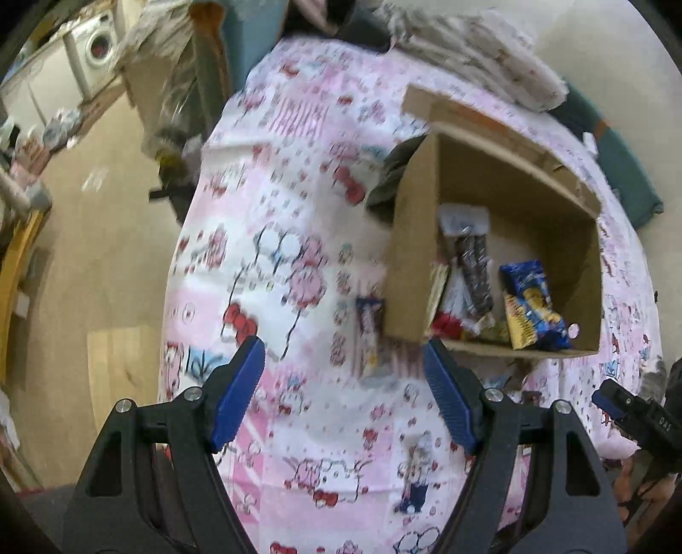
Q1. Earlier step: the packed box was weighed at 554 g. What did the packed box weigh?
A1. The packed box weighed 554 g.

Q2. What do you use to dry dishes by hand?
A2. A tea towel

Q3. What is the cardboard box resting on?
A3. The cardboard box is on a table covered with a cartoon-print cloth.

Q4. Estimate the true distance between the open cardboard box at <409, 264> and the spot at pixel <131, 200>. Give it in centimetres.
A4. 106.4 centimetres

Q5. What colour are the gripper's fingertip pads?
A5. Blue

Q6. What distance separates the spot at pixel <125, 323> from the camera? Give it in centimetres.
A6. 59.9 centimetres

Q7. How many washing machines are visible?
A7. One

Q8. Is the blue stick pack at <369, 328> nearer the camera than the spot at pixel <273, 77>, or is it the reverse?
A8. The blue stick pack at <369, 328>

Q9. please estimate depth for the open cardboard box at <409, 264>
Give it in centimetres.
A9. 21.2 centimetres

